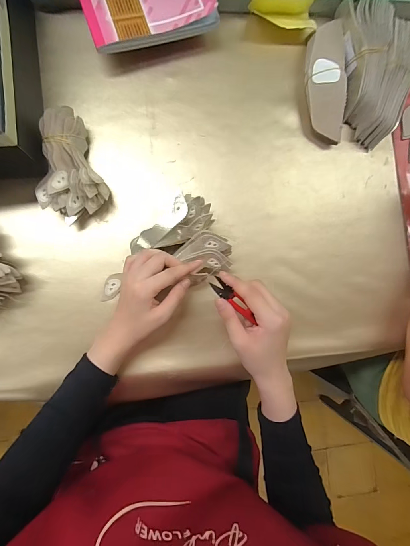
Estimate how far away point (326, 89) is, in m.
0.41
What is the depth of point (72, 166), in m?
0.36
